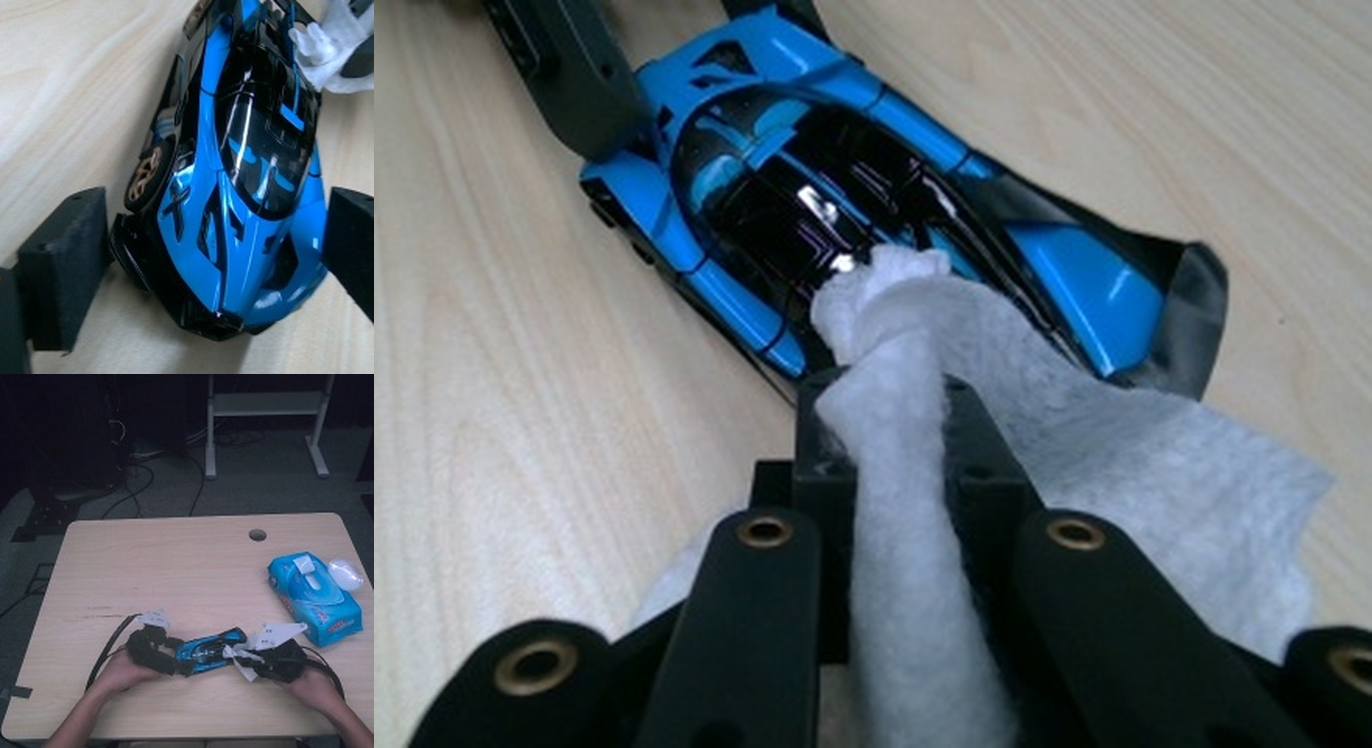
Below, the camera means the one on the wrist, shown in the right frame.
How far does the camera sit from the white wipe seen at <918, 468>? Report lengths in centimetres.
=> 8 cm
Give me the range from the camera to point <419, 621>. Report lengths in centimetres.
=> 12 cm
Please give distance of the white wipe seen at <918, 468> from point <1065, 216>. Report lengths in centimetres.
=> 7 cm
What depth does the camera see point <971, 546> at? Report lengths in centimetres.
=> 8 cm
